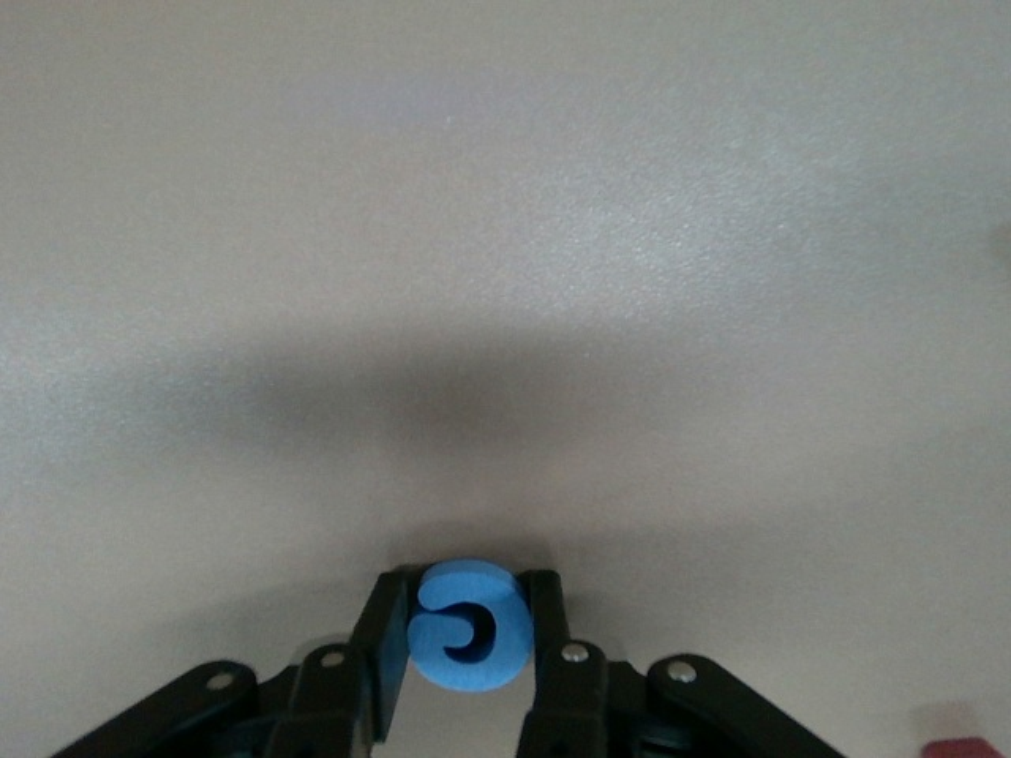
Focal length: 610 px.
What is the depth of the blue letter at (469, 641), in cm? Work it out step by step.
Actual size ≈ 3.2 cm
Endpoints: (469, 559), (469, 692)
Size in the image = 692 - 559 = 133 px
Depth = focal length · actual size / size in the image = 610 · 3.2 / 133 = 14.7 cm
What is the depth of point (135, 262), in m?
0.153
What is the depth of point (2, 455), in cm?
15.9
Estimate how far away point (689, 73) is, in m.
0.143
